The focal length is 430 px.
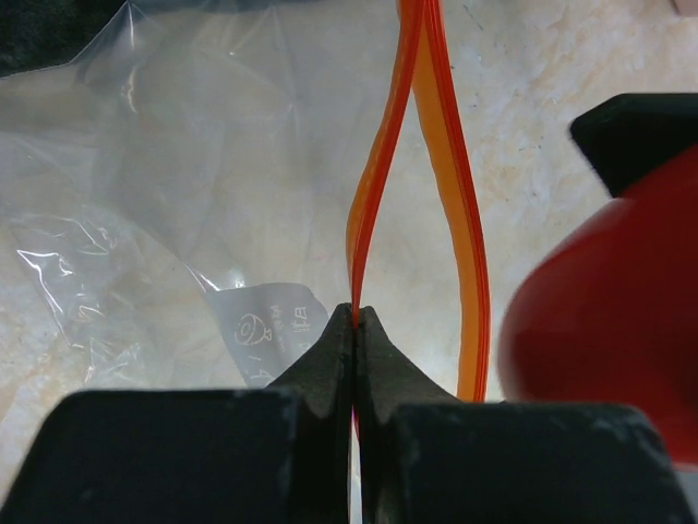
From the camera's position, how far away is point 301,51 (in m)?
0.27

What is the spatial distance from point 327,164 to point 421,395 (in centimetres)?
27.5

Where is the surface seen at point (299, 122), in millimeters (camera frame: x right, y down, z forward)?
(-37, -93, 282)

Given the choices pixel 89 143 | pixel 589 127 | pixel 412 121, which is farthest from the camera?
pixel 412 121

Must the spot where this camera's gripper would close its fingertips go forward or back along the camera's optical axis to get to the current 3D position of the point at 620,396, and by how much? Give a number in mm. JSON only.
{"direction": "back", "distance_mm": 60}

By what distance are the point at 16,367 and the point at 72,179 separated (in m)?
0.12

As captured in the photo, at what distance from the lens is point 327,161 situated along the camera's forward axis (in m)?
0.30

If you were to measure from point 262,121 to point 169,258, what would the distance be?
0.10 m

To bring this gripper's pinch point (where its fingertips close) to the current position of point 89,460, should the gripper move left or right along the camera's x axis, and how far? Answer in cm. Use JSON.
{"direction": "left", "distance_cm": 2.0}

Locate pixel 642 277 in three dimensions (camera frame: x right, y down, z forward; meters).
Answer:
(0.059, 0.003, 0.087)

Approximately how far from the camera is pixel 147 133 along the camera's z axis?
25.0 centimetres

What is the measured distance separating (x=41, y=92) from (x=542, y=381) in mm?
274

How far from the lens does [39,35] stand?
170 millimetres

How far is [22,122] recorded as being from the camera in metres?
0.23

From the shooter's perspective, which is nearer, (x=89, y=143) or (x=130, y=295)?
(x=89, y=143)

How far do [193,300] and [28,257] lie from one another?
94mm

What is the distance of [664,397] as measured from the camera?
8.4cm

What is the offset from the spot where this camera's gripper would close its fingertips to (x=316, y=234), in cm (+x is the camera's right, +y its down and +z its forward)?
(-2.8, -3.9, 15.6)

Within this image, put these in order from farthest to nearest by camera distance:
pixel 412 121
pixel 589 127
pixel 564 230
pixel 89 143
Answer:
pixel 564 230, pixel 412 121, pixel 89 143, pixel 589 127

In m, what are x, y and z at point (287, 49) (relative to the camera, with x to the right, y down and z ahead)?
(-0.043, -0.135, 0.269)

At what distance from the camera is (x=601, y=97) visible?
37.9cm

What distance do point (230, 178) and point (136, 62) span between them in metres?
0.08

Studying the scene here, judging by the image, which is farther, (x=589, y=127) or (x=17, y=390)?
(x=17, y=390)

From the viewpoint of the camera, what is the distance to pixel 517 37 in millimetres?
331

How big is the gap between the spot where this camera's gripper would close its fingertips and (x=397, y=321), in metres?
0.20

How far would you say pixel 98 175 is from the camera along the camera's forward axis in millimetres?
245

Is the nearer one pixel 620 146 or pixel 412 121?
pixel 620 146
